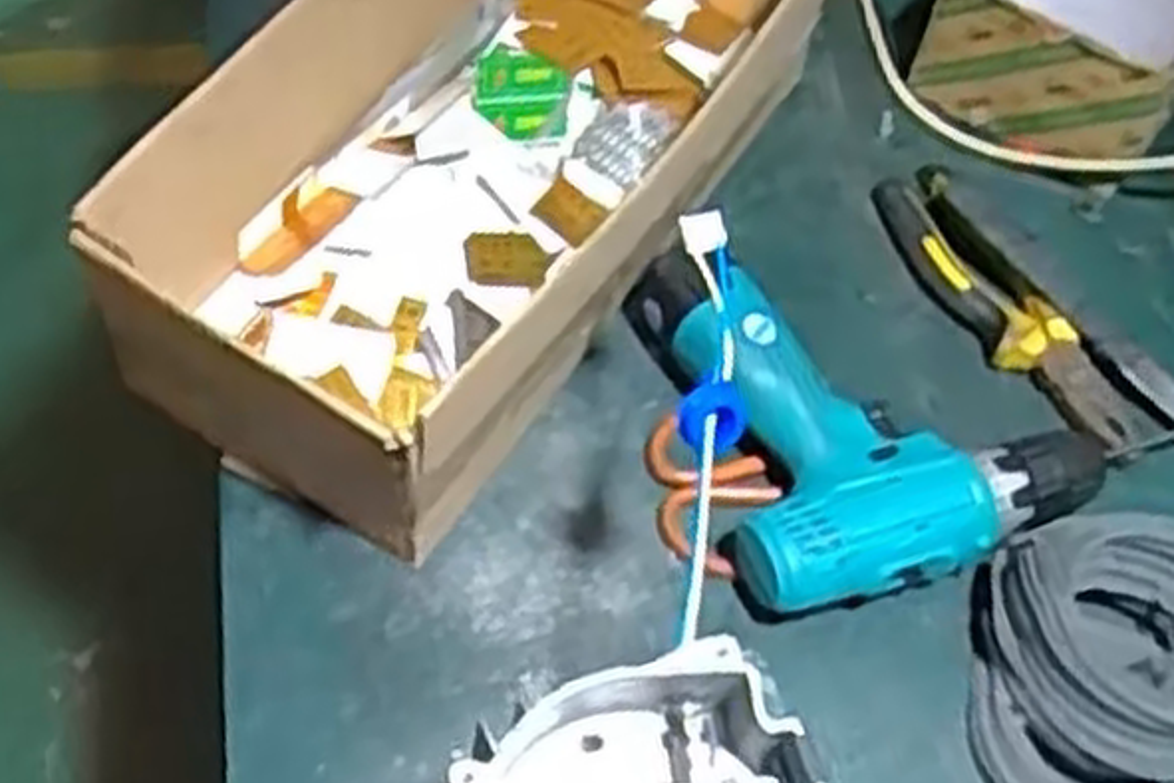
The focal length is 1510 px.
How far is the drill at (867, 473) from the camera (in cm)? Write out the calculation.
Edge pixels: (641, 279), (1087, 501)
Real span ≈ 24.6 cm
Apparent span = √((1087 − 641)² + (501 − 279)²) = 498 px
Distance from the camera = focal length × real span ÷ apparent span = 1510 × 24.6 ÷ 498 = 74.6 cm
